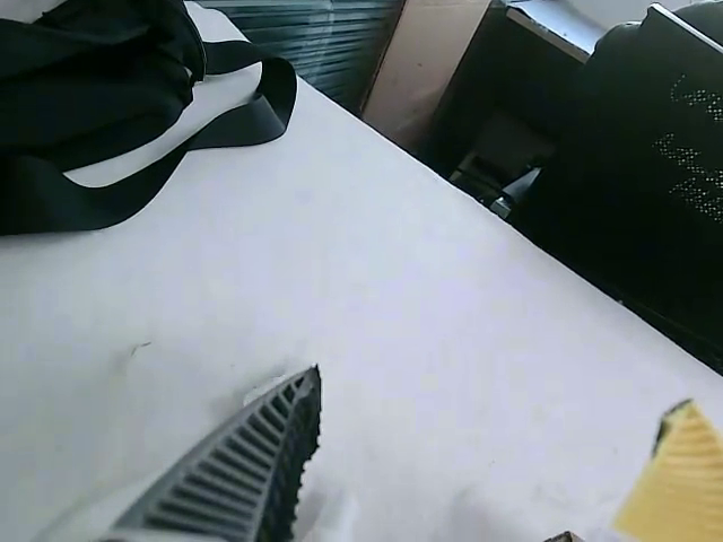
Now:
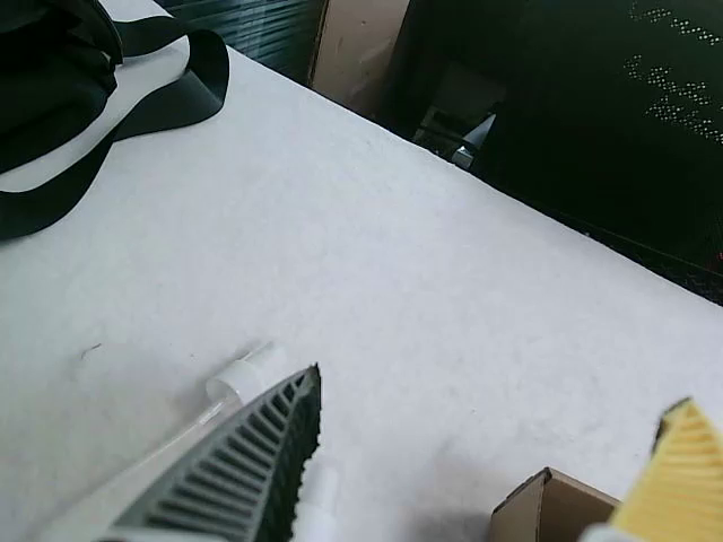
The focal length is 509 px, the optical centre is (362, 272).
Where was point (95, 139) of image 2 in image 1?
[168, 147]
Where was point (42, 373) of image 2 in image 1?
[94, 362]
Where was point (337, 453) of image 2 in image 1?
[358, 481]
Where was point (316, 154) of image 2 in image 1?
[367, 187]
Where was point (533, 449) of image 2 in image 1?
[550, 510]
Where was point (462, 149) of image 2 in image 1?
[500, 200]
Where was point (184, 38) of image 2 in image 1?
[259, 64]
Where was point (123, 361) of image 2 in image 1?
[169, 362]
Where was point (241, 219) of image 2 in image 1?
[291, 241]
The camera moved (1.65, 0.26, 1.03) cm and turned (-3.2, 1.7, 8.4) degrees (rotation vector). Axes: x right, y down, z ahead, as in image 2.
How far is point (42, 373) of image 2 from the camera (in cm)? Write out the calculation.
Same point in image 1: (94, 362)
Lens distortion: small
With the camera's turn undone = (94, 362) rotated by (3.2, -1.7, -8.4) degrees = (92, 374)
Disparity in x = 92 - 42 = 50 px
Pixels from centre = 92 - 362 = -270 px
Depth = (focal length * move right - pixels from centre * move ahead) / disparity = (509 * 1.65 - (-270) * 1.03) / 50 = (839.85 - (-278.1)) / 50 = 1117.95 / 50 = 22.4 cm
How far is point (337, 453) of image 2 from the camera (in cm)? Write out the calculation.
Same point in image 1: (358, 481)
Lens distortion: small
With the camera's turn undone = (358, 481) rotated by (3.2, -1.7, -8.4) degrees = (371, 448)
Disparity in x = 371 - 337 = 34 px
Pixels from centre = 371 - 362 = 9 px
Depth = (focal length * move right - pixels from centre * move ahead) / disparity = (509 * 1.65 - 9 * 1.03) / 34 = (839.85 - 9.27) / 34 = 830.58 / 34 = 24.4 cm
